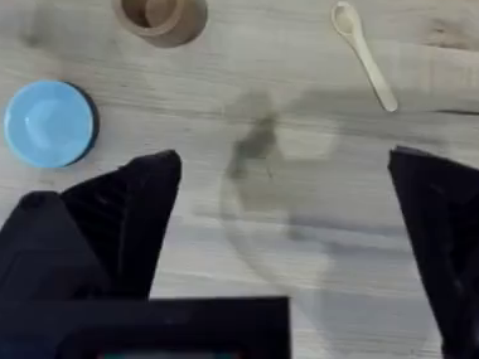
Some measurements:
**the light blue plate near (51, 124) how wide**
3.3 inches

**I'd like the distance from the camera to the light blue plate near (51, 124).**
16.5 inches

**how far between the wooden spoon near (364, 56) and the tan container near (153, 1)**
7.7 inches

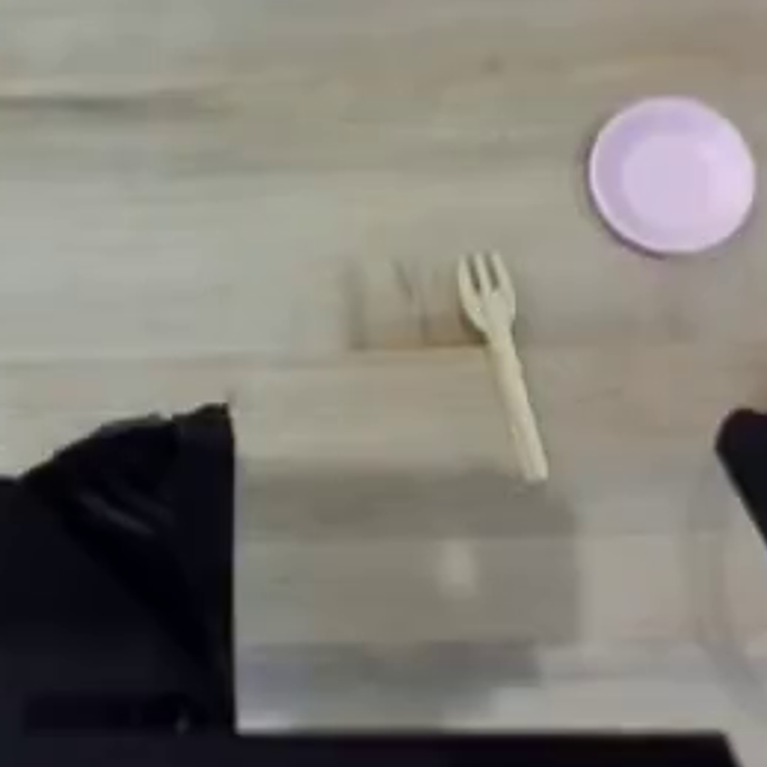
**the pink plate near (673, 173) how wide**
3.2 inches

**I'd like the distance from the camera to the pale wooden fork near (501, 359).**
20.2 inches

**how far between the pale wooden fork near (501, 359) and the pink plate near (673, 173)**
5.0 inches

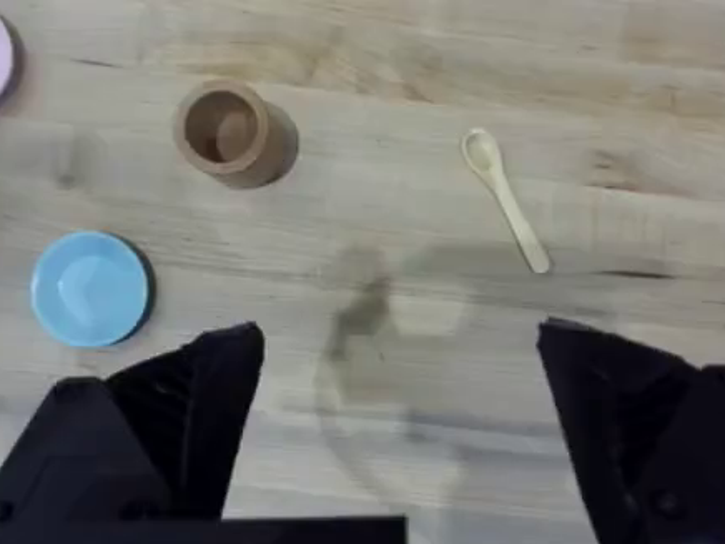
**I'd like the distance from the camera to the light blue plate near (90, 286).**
16.5 inches

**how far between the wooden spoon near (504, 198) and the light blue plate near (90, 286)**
11.5 inches

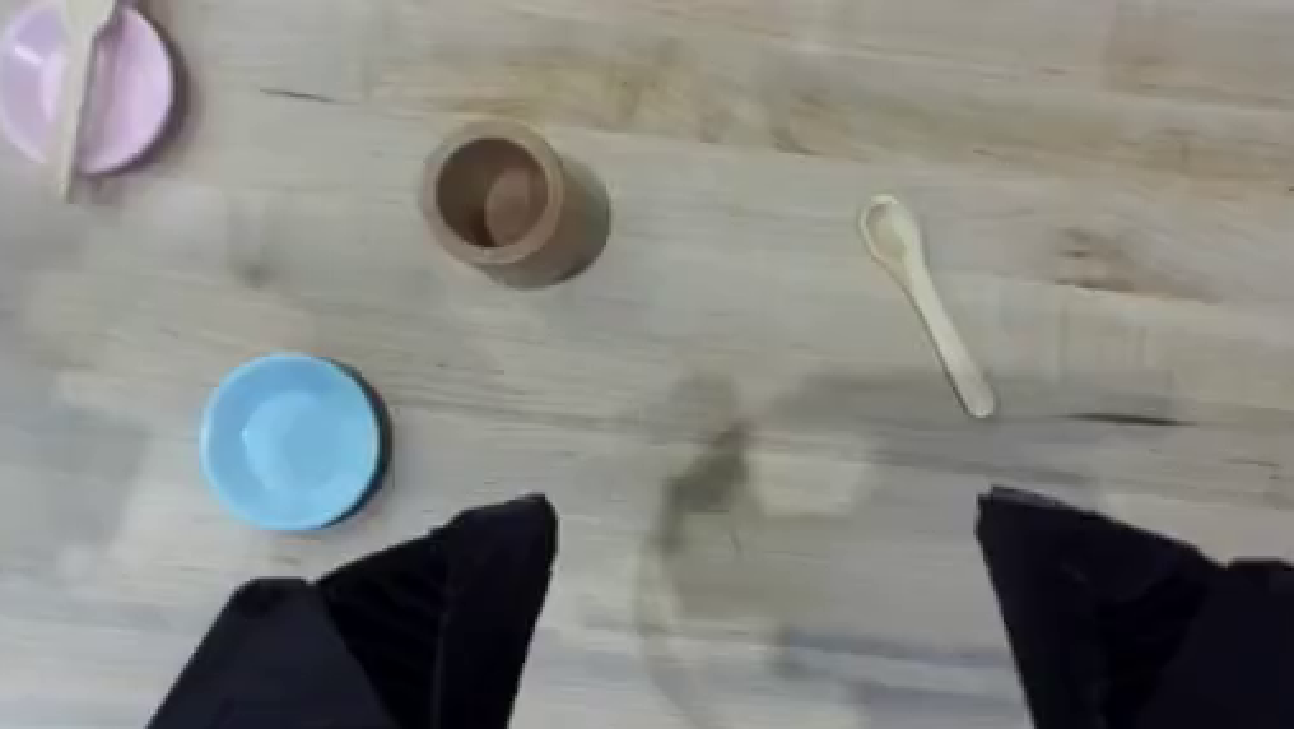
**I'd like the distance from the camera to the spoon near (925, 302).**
16.7 inches

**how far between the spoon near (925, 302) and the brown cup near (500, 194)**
7.7 inches

